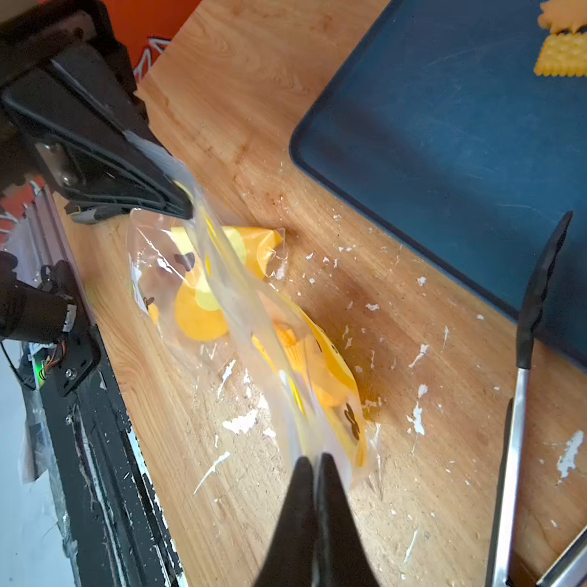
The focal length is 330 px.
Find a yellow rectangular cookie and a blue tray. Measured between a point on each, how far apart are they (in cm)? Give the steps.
Yellow rectangular cookie: at (575, 56), depth ≈ 25.3 cm
Blue tray: at (464, 147), depth ≈ 28.1 cm
Gap in the image plane ≈ 9.2 cm
Depth gap = 28.1 - 25.3 = 2.8 cm
Straight-line distance = √(gap in the image plane² + depth gap²) = √(9.2² + 2.8²) = 9.6 cm
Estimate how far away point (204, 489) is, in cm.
30.0
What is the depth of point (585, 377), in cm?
20.8
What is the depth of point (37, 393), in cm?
44.5
